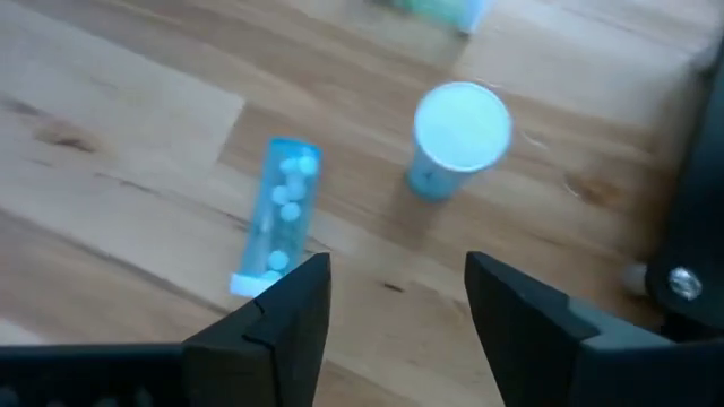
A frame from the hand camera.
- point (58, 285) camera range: 159 millimetres
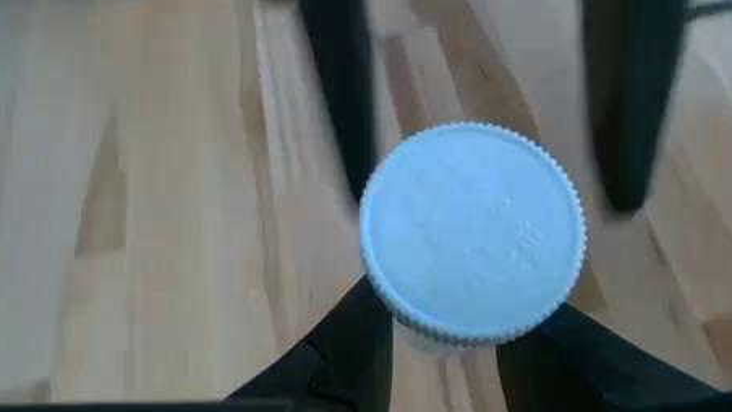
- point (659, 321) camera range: 279 millimetres
